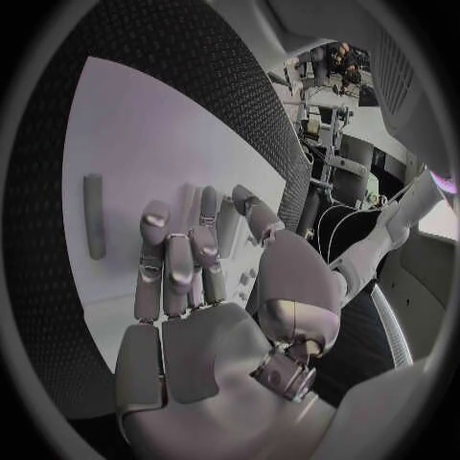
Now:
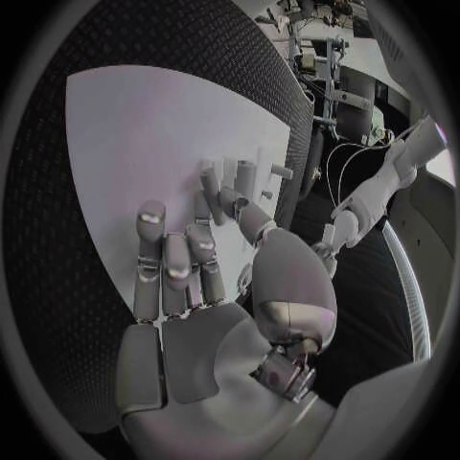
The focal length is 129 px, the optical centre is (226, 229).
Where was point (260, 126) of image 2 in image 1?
[255, 171]
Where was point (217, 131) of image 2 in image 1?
[210, 163]
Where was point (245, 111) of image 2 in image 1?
[242, 153]
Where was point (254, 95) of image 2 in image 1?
[253, 140]
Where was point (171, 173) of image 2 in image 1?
[157, 187]
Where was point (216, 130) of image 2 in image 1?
[209, 162]
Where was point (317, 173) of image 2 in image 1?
[309, 234]
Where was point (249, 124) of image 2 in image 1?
[244, 166]
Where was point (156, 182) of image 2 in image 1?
[141, 190]
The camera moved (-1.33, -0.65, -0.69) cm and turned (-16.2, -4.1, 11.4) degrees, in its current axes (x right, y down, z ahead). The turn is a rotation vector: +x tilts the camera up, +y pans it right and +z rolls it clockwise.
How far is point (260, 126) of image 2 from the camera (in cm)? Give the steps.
Same point in image 1: (255, 171)
Lens distortion: too large to triangulate
Estimated depth ≈ 17.2 cm
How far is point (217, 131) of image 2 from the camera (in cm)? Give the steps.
Same point in image 1: (210, 163)
Lens distortion: too large to triangulate
Estimated depth ≈ 12.3 cm
